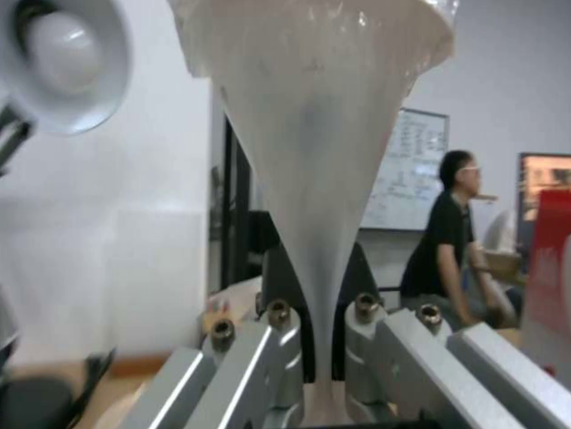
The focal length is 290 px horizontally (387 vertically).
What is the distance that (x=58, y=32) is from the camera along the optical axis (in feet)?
0.88

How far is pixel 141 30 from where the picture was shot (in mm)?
530

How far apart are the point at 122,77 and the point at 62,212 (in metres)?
0.32

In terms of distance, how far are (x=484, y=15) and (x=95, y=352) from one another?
12.539 feet

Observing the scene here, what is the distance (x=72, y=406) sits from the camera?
0.43m

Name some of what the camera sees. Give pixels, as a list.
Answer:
- cup (321,148)

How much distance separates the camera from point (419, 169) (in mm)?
2943

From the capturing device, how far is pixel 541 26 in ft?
10.09

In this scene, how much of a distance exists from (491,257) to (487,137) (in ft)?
6.17

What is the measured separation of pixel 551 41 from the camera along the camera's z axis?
3.12m

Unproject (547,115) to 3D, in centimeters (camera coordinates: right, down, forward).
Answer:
(286.2, -80.7, 318.0)

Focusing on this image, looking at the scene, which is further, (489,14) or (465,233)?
(489,14)

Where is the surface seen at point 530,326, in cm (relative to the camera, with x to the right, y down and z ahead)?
(37.4, 12.8, 44.3)

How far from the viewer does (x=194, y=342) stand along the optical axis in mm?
563

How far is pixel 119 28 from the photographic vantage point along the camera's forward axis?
0.29 metres

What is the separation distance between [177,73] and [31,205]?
30.8 cm

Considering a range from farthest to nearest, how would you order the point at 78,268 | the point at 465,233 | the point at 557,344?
the point at 465,233, the point at 78,268, the point at 557,344

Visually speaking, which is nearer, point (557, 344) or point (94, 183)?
point (557, 344)
